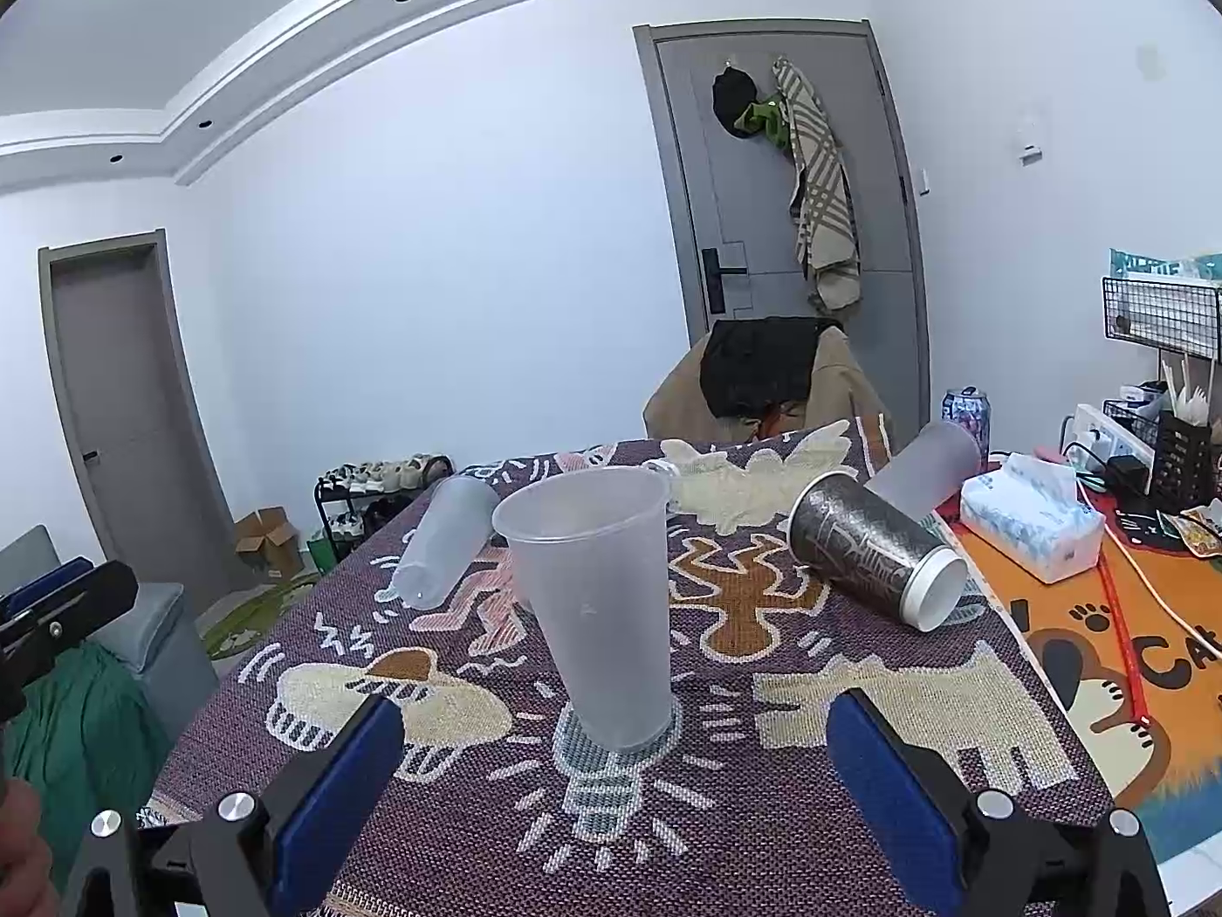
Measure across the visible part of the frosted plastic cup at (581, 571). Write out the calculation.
Real size ≈ 15.2 cm
Endpoints: (580, 471), (584, 729)
Size in pixels = √((584 − 580)² + (729 − 471)²) = 258 px
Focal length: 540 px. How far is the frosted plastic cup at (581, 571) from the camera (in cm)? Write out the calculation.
Depth = focal length × real size / size in pixels = 540 × 15.2 / 258 = 31.8 cm
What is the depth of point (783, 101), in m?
1.310
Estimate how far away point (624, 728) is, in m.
0.297
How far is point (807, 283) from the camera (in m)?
1.625
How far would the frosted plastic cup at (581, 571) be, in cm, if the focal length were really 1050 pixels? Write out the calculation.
Depth = focal length × real size / size in pixels = 1050 × 15.2 / 258 = 61.9 cm
